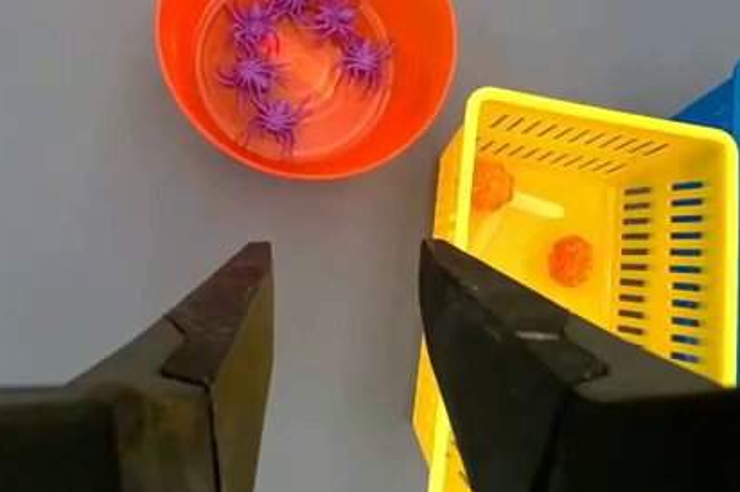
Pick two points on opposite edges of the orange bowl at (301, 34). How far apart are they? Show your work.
True span: about 11.9 cm
Endpoints: (157, 34), (455, 34)
Span in the image = 455 - 157 = 298 px
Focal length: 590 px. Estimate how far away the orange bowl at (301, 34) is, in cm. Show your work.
Distance = focal length * true span / span in the image = 590 * 11.9 / 298 = 23.6 cm
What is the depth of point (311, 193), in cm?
26.0
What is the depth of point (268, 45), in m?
0.262
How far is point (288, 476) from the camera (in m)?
0.240
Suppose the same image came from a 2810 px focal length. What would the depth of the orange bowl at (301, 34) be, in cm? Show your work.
Distance = focal length * true span / span in the image = 2810 * 11.9 / 298 = 112.2 cm
